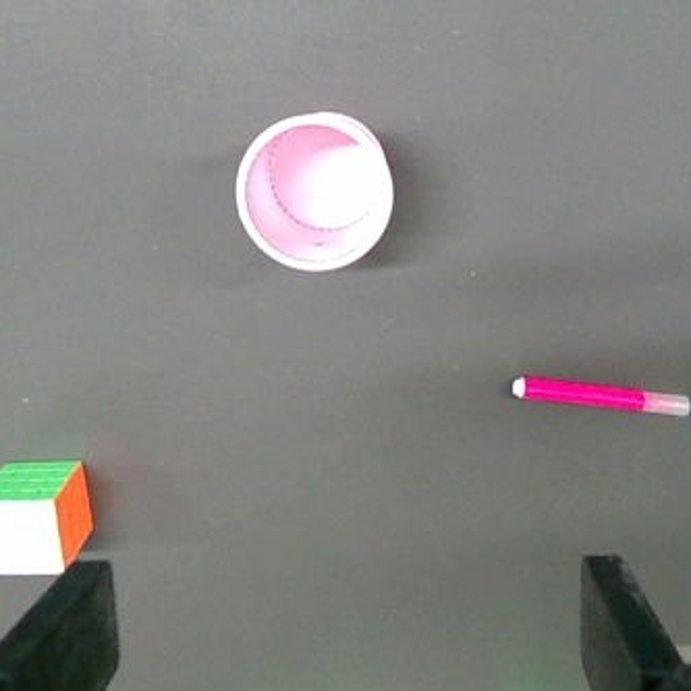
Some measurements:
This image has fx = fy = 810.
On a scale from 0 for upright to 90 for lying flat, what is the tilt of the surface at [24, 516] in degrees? 86
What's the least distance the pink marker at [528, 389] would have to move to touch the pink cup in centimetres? 16.1
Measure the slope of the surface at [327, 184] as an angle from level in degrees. 2
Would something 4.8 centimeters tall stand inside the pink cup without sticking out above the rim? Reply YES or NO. YES
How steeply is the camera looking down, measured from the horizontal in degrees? 71
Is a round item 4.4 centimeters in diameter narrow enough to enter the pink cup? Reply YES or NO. YES
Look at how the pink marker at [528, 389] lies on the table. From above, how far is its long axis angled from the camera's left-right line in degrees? 7
